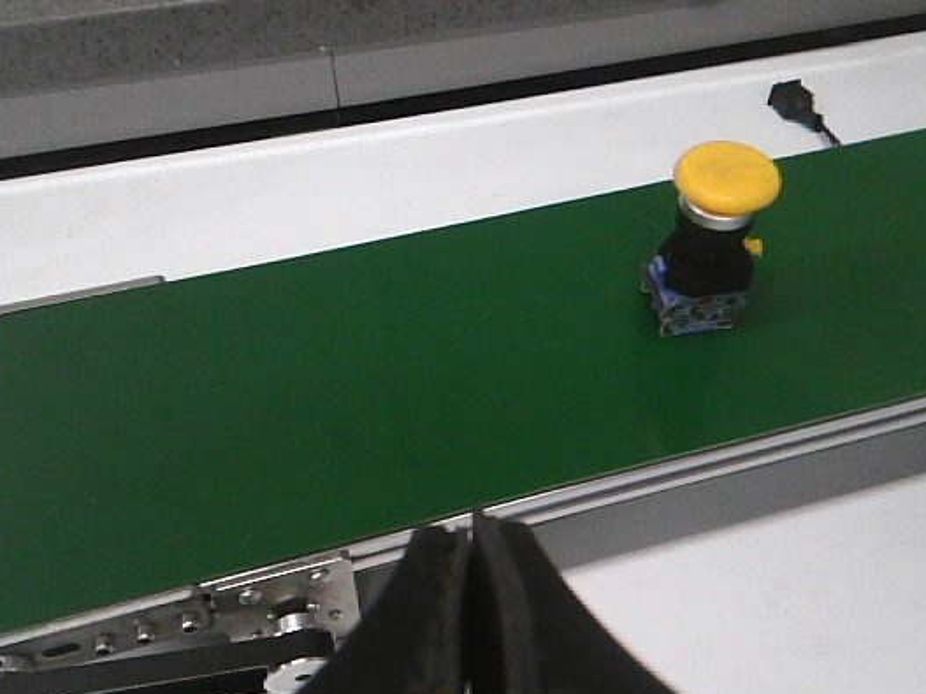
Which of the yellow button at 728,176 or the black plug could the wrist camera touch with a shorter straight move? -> the yellow button
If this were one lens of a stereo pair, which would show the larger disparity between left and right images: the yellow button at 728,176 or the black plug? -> the yellow button
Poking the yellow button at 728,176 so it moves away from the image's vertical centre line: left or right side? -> left
